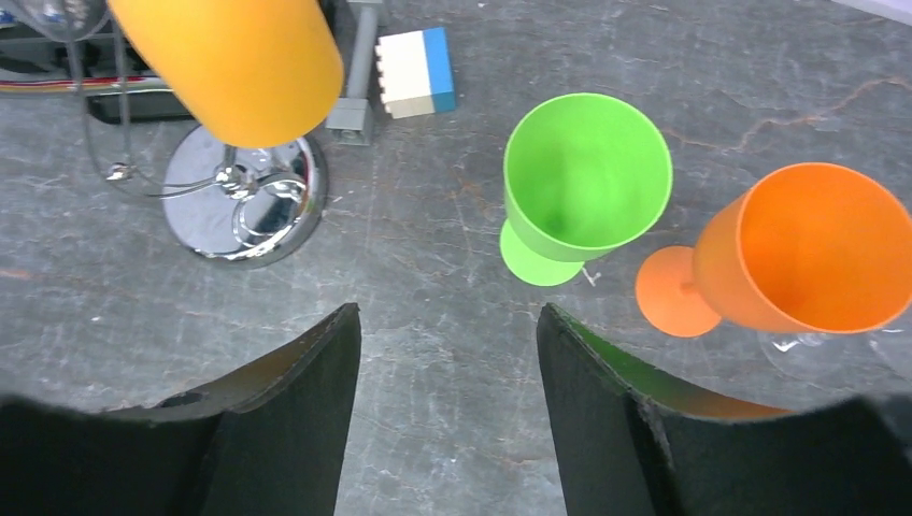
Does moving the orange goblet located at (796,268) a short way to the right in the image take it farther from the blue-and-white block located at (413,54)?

Yes.

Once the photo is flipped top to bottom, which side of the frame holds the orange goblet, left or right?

Right.

